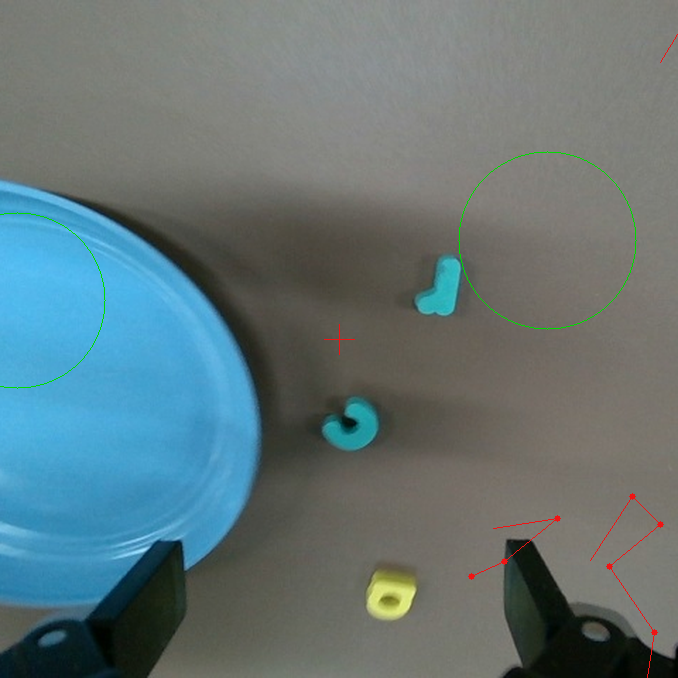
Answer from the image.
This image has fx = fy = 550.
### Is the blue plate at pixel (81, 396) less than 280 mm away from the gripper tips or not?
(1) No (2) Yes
2

